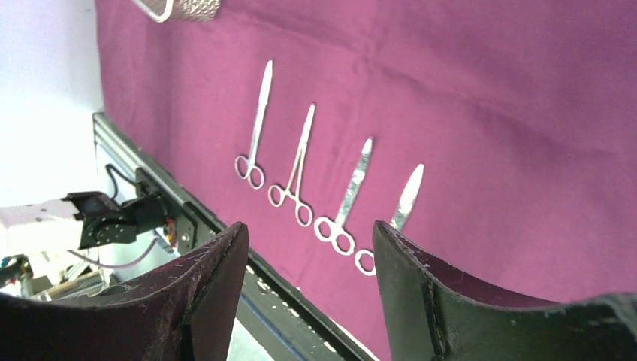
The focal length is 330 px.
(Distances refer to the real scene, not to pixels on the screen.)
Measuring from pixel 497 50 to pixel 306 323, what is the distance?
37.4 centimetres

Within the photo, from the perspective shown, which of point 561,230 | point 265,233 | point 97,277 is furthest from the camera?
point 97,277

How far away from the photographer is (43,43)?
1.925 feet

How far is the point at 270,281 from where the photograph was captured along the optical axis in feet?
1.523

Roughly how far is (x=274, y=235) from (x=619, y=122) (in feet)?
1.132

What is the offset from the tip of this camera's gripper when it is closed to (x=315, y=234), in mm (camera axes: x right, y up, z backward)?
(0, -39, -226)

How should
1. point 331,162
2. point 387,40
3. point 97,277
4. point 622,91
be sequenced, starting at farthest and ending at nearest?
point 97,277 > point 331,162 > point 387,40 > point 622,91

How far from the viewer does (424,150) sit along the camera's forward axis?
10.61 inches

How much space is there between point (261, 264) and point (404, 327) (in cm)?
39.0

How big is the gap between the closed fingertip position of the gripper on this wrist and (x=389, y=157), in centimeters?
16.3

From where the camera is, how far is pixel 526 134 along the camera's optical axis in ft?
0.726

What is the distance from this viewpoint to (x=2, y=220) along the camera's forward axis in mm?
397

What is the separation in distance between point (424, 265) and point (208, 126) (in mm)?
416

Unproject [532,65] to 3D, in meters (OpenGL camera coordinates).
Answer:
(0.139, 0.076, -0.209)

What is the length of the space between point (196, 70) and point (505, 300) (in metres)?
0.457

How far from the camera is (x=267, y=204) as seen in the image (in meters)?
0.414

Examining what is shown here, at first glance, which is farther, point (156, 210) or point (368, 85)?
point (156, 210)

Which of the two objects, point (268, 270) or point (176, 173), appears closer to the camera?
point (268, 270)

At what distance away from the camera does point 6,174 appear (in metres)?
0.658

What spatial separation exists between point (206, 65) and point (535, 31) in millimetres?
360

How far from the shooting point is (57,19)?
22.93 inches

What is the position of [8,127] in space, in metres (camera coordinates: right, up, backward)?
(-0.598, 0.106, -0.619)

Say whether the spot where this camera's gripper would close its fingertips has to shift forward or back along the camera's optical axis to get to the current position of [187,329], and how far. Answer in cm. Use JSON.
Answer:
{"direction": "back", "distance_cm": 7.1}

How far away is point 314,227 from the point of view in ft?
1.215

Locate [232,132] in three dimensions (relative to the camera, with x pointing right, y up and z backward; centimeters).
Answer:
(-11.2, 6.5, -42.2)

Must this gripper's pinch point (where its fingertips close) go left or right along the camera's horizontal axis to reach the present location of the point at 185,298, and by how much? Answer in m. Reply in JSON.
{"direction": "left", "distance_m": 0.028}

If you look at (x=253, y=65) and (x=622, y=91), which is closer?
(x=622, y=91)
